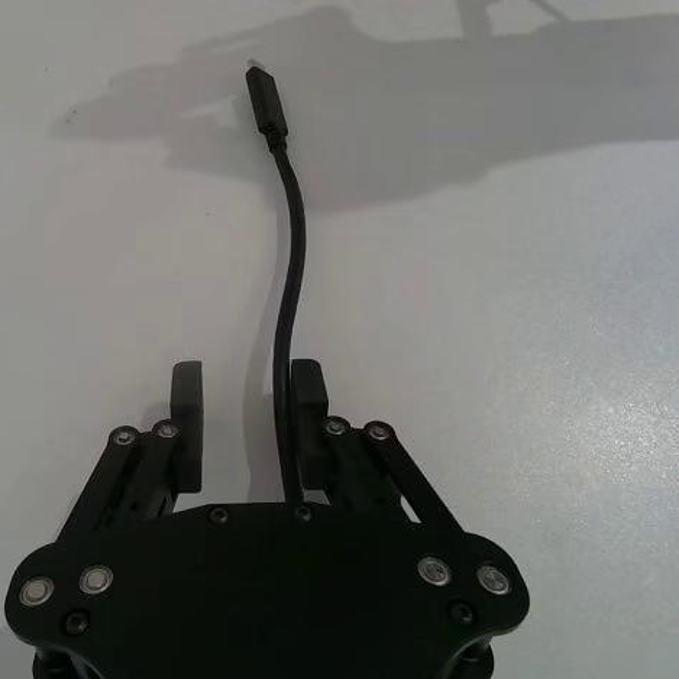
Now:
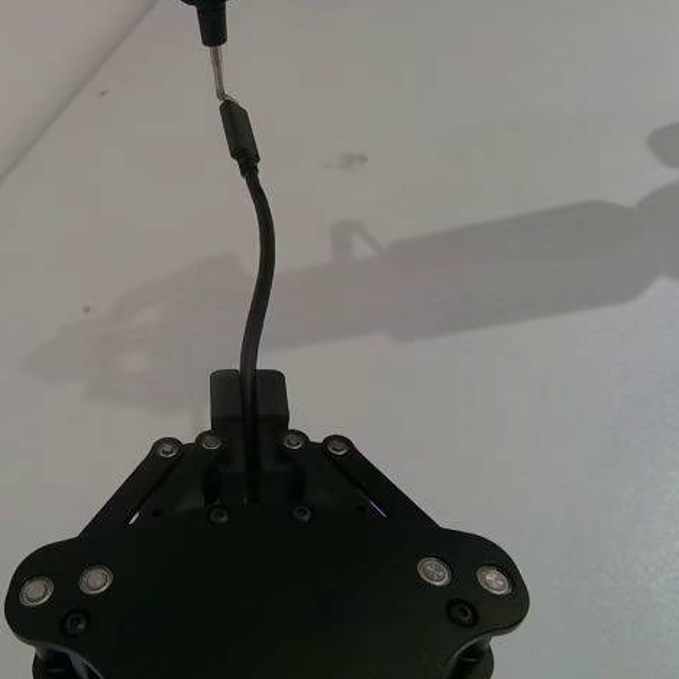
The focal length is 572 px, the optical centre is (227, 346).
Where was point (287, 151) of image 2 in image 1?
out of view
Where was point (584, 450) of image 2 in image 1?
[584, 286]
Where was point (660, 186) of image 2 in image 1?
out of view
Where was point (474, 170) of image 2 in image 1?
out of view
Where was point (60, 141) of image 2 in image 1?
out of view
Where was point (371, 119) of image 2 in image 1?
out of view
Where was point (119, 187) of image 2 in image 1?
out of view
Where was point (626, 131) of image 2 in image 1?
out of view
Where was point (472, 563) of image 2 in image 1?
on the gripper
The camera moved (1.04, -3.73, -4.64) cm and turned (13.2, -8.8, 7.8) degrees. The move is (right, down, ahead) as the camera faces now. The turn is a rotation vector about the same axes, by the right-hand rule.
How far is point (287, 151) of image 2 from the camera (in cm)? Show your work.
Match in image 1: out of view, so can't triangulate
Estimated depth ≈ 40.4 cm
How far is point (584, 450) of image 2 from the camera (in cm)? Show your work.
Match in image 1: (584, 286)
Lens distortion: small
With the camera's turn undone = (584, 286) rotated by (-13.2, 8.8, -7.8) degrees = (712, 359)
Shift in x = 712 − 584 = 128 px
Pixels from centre = 712 − 227 = 485 px
Depth = (focal length × move right − pixels from centre × move ahead) ÷ shift = (572 × 1.04 − 485 × (-4.64)) ÷ 128 = (594.88 − (-2250.4)) ÷ 128 = 2845.28 ÷ 128 = 22.2 cm
